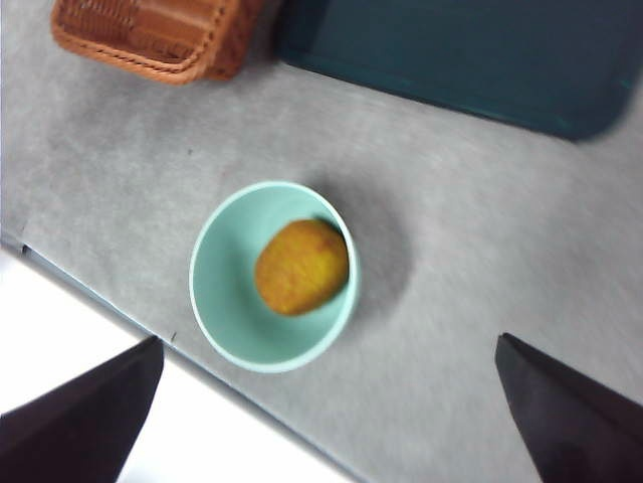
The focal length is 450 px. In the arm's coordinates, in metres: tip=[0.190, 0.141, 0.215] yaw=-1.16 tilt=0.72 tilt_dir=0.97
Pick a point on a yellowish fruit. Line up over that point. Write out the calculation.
Yellowish fruit: pixel (300, 267)
Going straight down, the gripper lands at: (452, 346)
Gap right in the picture ~ -0.085 m
Gap up in the picture ~ 0.048 m
Picture right, in the arm's axes = (cos(yaw), sin(yaw)) = (cos(-1.16), sin(-1.16)) = (0.399, -0.917)
Picture up, in the arm's axes = (-sin(yaw), cos(yaw)) = (0.917, 0.399)
Move = gap right * picture right + gap up * picture up = -0.085 * (0.399, -0.917) + 0.048 * (0.917, 0.399) = (0.010, 0.097) m
Goal = tip + move = (0.190, 0.141) + (0.010, 0.097) = (0.200, 0.238) m
Length of the move = sqrt(0.010**2 + 0.097**2) = 0.098 m
Lined up already (within 0.02 m)? 0.098 >= 0.02, so no
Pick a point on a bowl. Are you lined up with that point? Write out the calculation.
Bowl: pixel (216, 301)
Going straight down, the gripper lands at: (452, 346)
Gap right in the picture ~ -0.152 m
Gap up in the picture ~ 0.028 m
Picture right, in the arm's axes = (cos(yaw), sin(yaw)) = (cos(-1.16), sin(-1.16)) = (0.399, -0.917)
Picture up, in the arm's axes = (-sin(yaw), cos(yaw)) = (0.917, 0.399)
Move = gap right * picture right + gap up * picture up = -0.152 * (0.399, -0.917) + 0.028 * (0.917, 0.399) = (-0.035, 0.151) m
Goal = tip + move = (0.190, 0.141) + (-0.035, 0.151) = (0.155, 0.292) m
Length of the move = sqrt((-0.035)**2 + 0.151**2) = 0.155 m
Lined up (within 0.02 m)? 0.155 >= 0.02, so no
